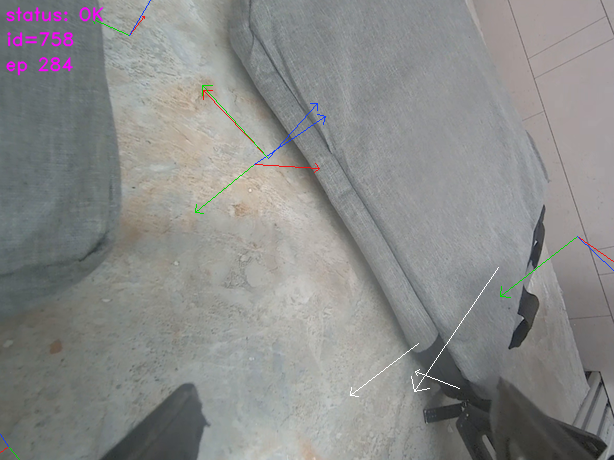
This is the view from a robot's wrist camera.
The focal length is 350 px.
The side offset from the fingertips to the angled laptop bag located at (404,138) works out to 0.039 metres right.
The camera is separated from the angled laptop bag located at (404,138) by 0.257 metres.
